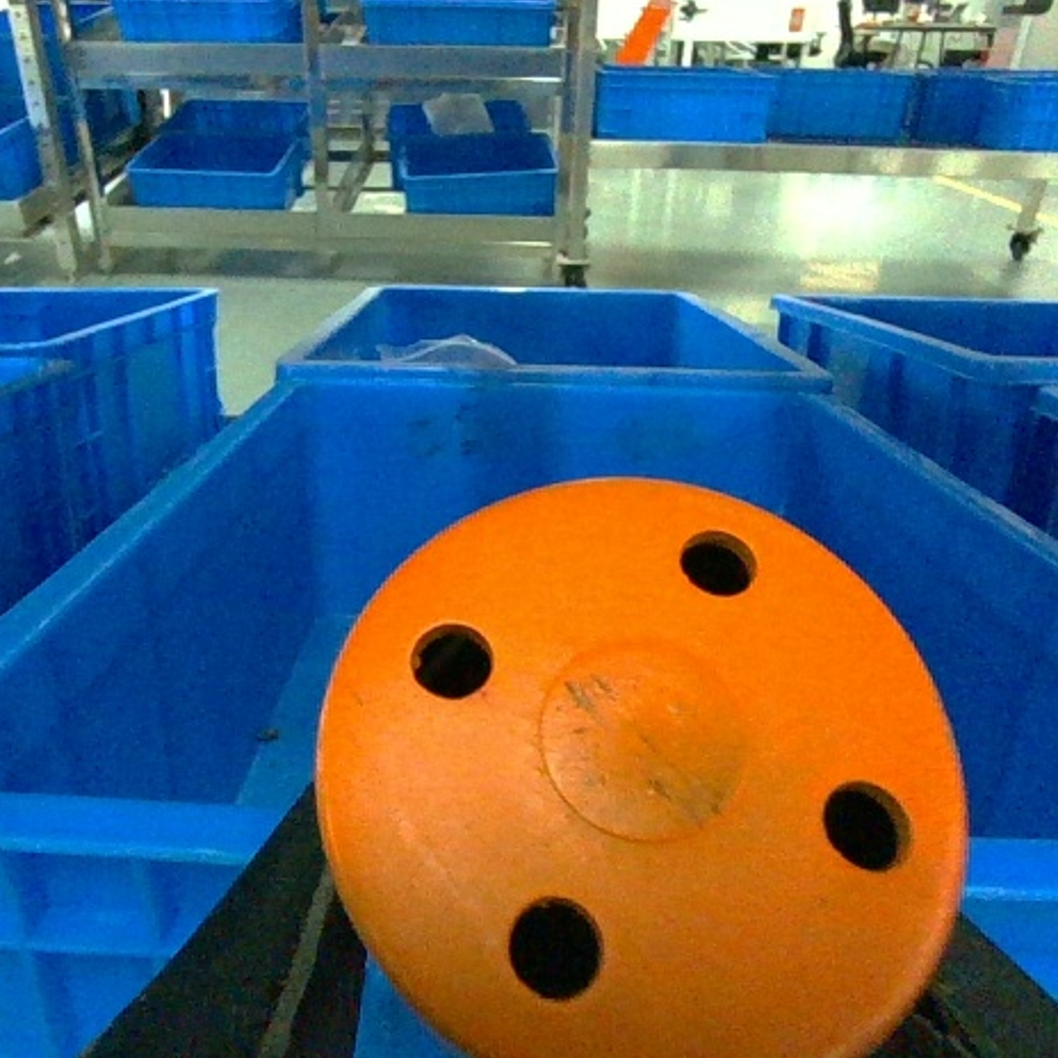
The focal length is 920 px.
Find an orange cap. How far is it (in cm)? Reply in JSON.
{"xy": [641, 783], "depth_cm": 6.3}
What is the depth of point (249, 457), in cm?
42.6
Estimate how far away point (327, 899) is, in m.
0.068
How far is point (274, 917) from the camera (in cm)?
6.8
